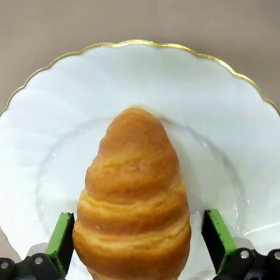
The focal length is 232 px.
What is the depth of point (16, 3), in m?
0.118
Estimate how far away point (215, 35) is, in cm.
10.6
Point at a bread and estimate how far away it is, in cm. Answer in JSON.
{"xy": [134, 207], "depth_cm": 10.5}
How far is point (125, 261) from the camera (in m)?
0.104
